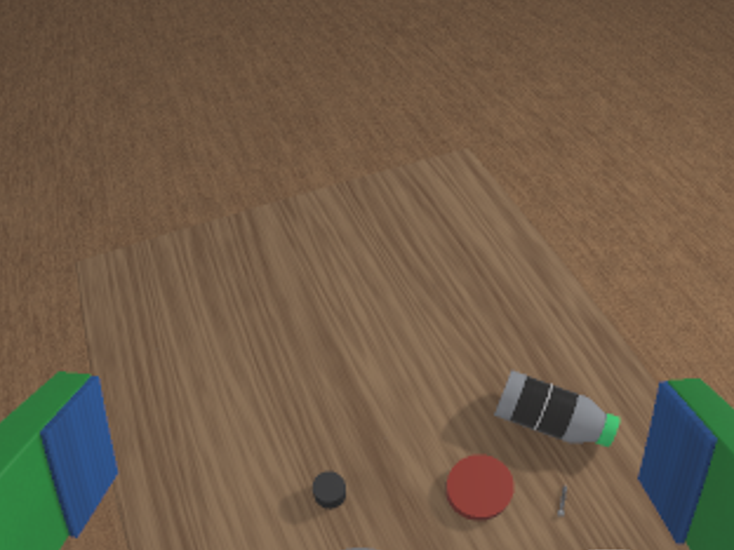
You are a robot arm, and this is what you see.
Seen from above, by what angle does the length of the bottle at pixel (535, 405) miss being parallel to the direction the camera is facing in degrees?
65°
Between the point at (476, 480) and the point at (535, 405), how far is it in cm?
8.5 cm
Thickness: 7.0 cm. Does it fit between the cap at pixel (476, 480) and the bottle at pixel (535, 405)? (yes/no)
No
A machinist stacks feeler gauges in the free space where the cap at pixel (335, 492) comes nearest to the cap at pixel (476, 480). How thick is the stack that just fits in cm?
8.7 cm
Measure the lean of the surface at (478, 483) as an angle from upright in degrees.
90°
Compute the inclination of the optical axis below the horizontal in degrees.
51°
